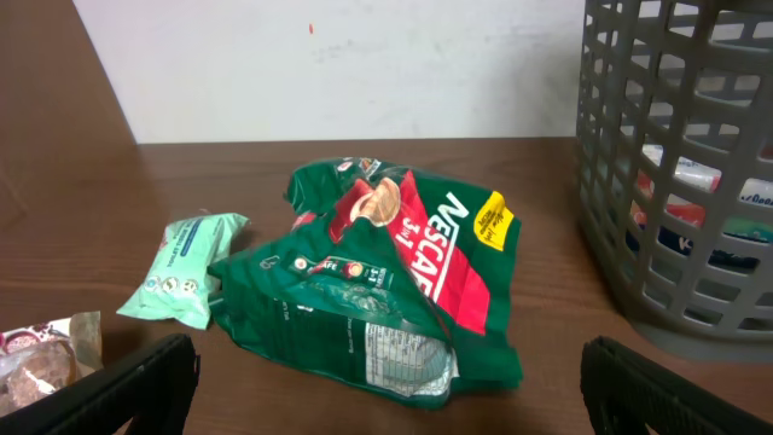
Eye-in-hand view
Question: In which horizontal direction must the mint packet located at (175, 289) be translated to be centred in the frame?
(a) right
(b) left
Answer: a

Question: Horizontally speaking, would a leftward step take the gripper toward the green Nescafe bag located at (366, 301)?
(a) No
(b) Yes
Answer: b

